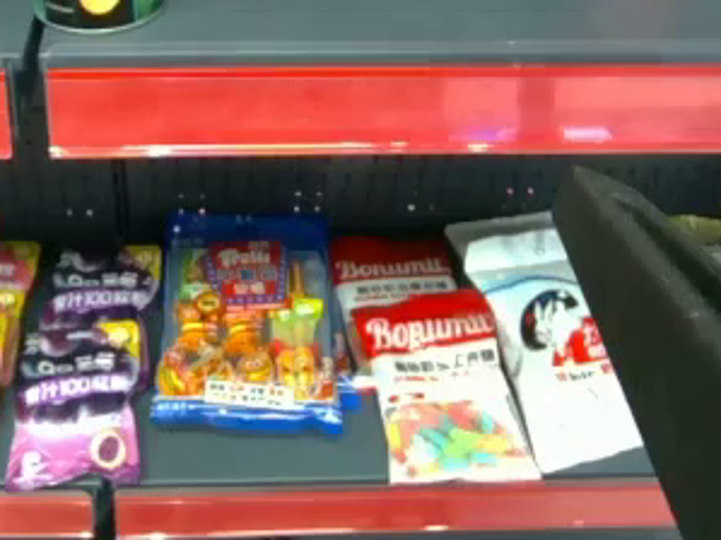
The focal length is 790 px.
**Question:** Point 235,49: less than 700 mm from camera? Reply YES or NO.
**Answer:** YES

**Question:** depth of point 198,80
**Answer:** 342 mm

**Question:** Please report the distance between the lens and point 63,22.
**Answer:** 344 mm

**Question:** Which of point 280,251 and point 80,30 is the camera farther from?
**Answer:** point 280,251

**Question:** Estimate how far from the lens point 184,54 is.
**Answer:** 344 mm

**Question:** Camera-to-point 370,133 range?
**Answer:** 368 mm

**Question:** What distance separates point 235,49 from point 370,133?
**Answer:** 72 mm

